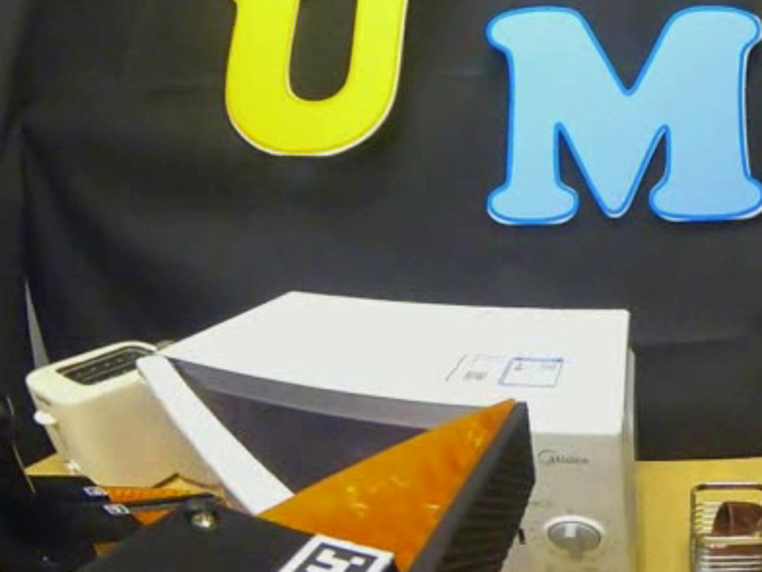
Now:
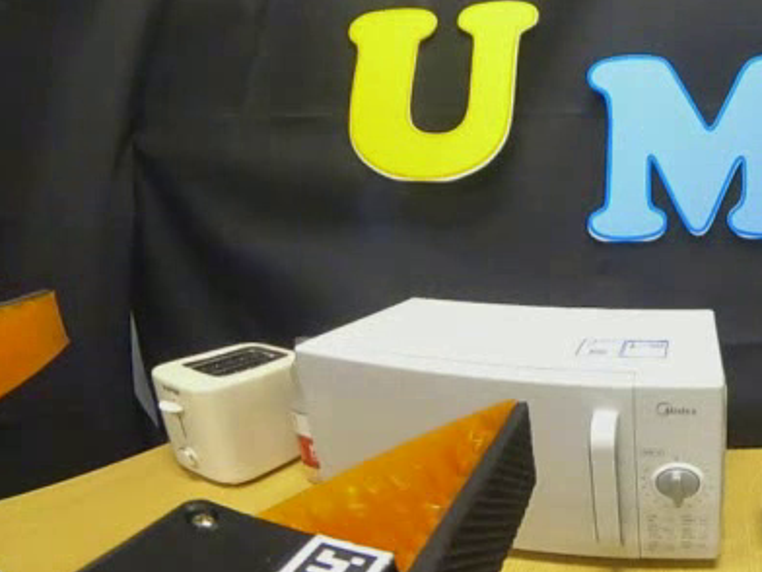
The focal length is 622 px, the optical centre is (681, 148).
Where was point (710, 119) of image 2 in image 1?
[629, 82]
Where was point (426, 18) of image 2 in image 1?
out of view
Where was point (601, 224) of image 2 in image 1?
[503, 204]
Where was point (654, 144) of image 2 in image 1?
[563, 111]
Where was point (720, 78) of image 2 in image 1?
[642, 35]
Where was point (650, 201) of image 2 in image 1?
[558, 177]
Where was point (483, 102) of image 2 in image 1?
[367, 62]
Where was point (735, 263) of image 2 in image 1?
[658, 249]
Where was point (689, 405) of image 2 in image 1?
[580, 452]
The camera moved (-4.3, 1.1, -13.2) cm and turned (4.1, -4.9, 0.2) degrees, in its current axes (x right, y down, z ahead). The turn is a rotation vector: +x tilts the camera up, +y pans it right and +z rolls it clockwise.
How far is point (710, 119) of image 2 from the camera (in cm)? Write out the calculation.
Match in image 1: (629, 82)
Lens distortion: too large to triangulate
Estimated depth ~ 90.5 cm
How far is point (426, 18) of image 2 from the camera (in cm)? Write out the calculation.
Match in image 1: out of view, so can't triangulate
Estimated depth ~ 91.9 cm
